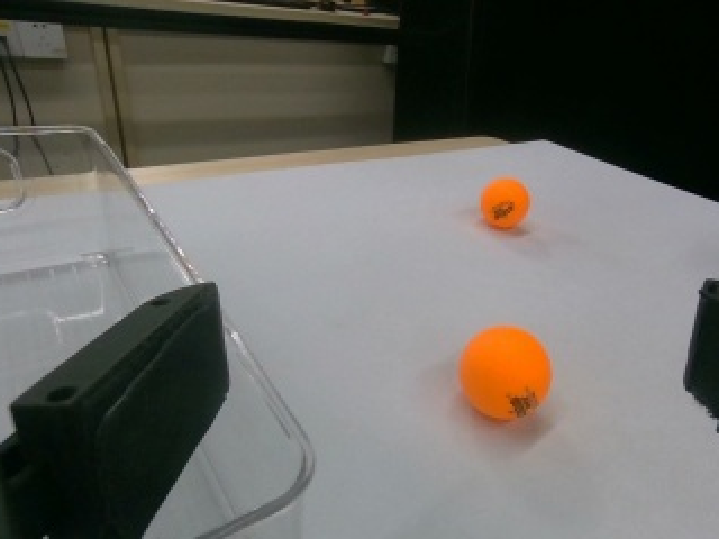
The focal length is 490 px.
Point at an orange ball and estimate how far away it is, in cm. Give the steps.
Position in the image: (504, 360)
Endpoints: (484, 331), (525, 413)
Size in pixels = sqrt((525 - 484)^2 + (413 - 331)^2) = 92 px
True size: about 3.7 cm
Distance = focal length * true size / size in pixels = 490 * 3.7 / 92 = 19.7 cm
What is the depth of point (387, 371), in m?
0.24
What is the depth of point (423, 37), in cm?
142.7
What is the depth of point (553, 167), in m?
0.58
